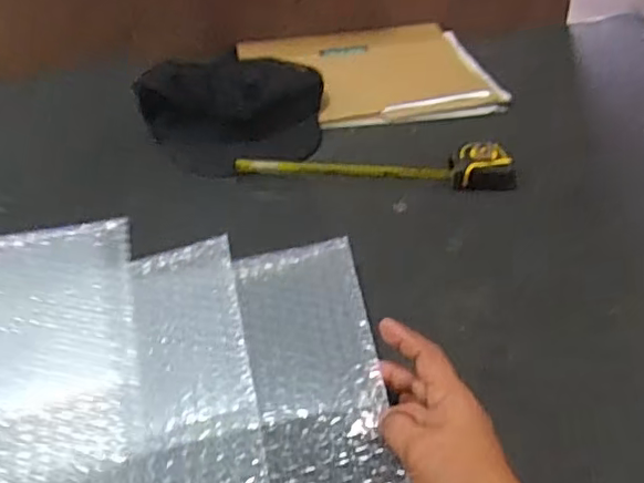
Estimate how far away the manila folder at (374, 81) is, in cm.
85.1
